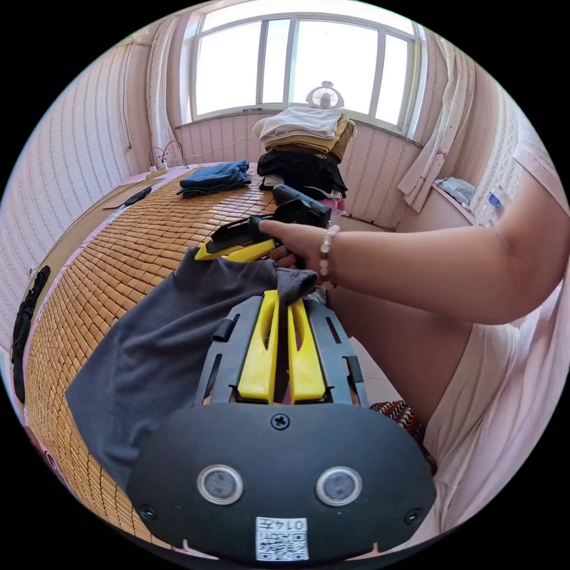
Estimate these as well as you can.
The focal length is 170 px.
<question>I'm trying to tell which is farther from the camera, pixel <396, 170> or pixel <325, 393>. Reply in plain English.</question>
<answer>Of pixel <396, 170> and pixel <325, 393>, the one with the larger depth is pixel <396, 170>.</answer>
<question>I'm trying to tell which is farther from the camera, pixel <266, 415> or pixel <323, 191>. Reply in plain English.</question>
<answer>Of pixel <266, 415> and pixel <323, 191>, the one with the larger depth is pixel <323, 191>.</answer>
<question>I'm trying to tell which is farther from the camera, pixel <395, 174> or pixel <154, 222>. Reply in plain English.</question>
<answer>Of pixel <395, 174> and pixel <154, 222>, the one with the larger depth is pixel <395, 174>.</answer>
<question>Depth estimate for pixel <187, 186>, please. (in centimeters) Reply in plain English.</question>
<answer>The range from the camera to pixel <187, 186> is 53.2 cm.</answer>
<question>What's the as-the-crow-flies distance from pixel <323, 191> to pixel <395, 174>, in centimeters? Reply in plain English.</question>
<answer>The segment joining pixel <323, 191> and pixel <395, 174> has a length of 123.3 cm.</answer>
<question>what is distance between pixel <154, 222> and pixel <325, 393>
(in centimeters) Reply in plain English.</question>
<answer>Measured point to point, pixel <154, 222> and pixel <325, 393> are 69.7 cm apart.</answer>
